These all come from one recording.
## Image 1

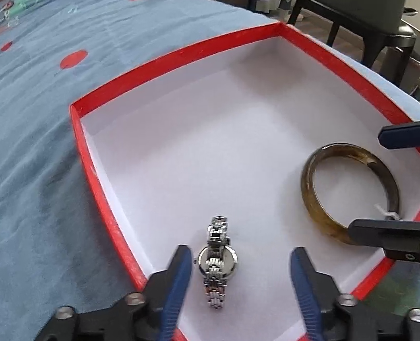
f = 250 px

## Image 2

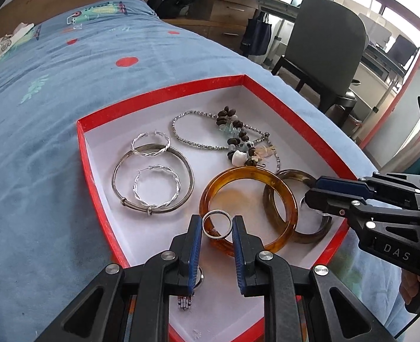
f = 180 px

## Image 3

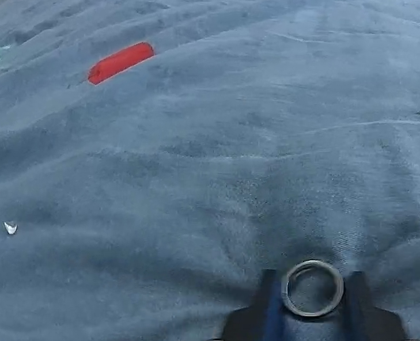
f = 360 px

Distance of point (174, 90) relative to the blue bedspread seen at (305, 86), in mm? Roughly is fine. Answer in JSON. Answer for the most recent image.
{"result_mm": 70}

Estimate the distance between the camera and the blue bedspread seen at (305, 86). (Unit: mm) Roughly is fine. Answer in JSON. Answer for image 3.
{"result_mm": 179}

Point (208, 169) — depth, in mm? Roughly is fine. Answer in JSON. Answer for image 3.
{"result_mm": 144}

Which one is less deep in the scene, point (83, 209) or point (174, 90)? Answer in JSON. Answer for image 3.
{"result": "point (83, 209)"}

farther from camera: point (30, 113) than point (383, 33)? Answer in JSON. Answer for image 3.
{"result": false}

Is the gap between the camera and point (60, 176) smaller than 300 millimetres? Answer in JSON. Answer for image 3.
{"result": true}

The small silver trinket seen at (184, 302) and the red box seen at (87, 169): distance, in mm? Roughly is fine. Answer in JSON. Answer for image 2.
{"result_mm": 112}

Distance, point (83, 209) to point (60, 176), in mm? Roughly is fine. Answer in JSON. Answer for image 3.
{"result_mm": 25}

